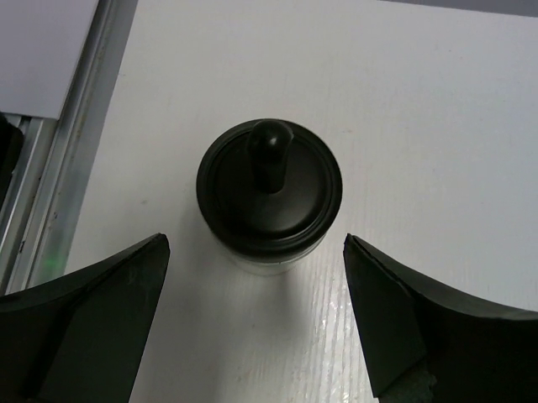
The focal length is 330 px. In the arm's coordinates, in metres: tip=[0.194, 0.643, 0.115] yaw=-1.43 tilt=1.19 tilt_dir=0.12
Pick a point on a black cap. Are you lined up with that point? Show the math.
Black cap: at (269, 189)
Going straight down, the gripper lands at: (255, 243)
Gap right in the image ≈ 0.004 m
Gap up in the image ≈ 0.017 m
Image right, in the arm's axes = (cos(yaw), sin(yaw)) = (cos(-1.43), sin(-1.43)) = (0.140, -0.990)
Image up, in the arm's axes = (-sin(yaw), cos(yaw)) = (0.990, 0.140)
Move = gap right × image right + gap up × image up = 0.004 × (0.140, -0.990) + 0.017 × (0.990, 0.140) = (0.017, -0.002) m
Goal = tip + move = (0.194, 0.643) + (0.017, -0.002) = (0.211, 0.641) m
Length of the move = √(0.017² + (-0.002)²) = 0.017 m
Lined up (within 0.02 m)? 0.017 < 0.02, so yes
